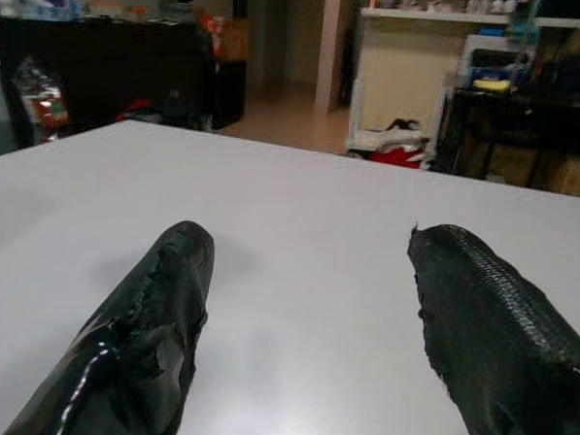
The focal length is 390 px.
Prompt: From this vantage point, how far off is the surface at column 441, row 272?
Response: 8.3 cm

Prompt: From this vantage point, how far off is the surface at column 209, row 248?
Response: 9.8 cm

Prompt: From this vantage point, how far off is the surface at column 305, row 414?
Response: 23.5 cm

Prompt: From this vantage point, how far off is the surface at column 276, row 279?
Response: 34.4 cm

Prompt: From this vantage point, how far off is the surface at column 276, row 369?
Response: 26.2 cm

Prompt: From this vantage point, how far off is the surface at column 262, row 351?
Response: 27.4 cm

